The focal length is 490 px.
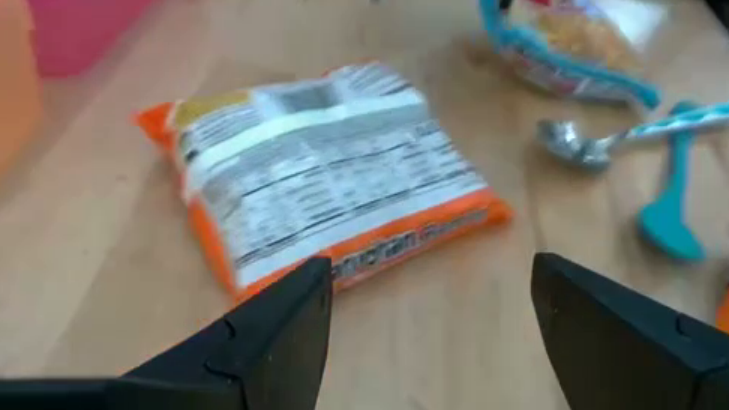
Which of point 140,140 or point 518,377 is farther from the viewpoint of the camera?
point 140,140

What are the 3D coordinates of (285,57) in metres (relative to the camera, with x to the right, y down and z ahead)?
(-0.048, -0.091, 0.298)

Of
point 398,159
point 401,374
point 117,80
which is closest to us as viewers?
point 401,374

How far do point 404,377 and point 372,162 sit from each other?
0.284 ft

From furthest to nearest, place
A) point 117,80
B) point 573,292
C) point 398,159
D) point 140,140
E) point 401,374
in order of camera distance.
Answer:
point 117,80 → point 140,140 → point 398,159 → point 401,374 → point 573,292

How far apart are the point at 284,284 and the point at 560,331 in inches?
2.06

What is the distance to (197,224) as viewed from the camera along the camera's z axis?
202mm

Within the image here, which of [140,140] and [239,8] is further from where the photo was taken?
[239,8]

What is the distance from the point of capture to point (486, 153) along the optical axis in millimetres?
276

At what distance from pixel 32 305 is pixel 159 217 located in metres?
0.06

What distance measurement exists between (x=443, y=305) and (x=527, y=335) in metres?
0.04

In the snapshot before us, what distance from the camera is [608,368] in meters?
0.07

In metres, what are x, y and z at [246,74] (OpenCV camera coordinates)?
(-0.068, -0.076, 0.281)

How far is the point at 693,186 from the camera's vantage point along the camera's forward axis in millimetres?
290

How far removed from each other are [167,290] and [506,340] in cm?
13.9

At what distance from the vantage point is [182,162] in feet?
0.67

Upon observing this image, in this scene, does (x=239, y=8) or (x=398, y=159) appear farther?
(x=239, y=8)

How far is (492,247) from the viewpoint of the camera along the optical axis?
0.23m

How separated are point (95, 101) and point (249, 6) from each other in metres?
0.13

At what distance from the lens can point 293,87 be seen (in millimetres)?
227

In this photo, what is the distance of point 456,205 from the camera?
0.21 meters

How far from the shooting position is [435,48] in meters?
0.34

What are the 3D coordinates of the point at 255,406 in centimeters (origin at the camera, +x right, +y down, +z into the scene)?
(-1.4, 2.6, 6.4)
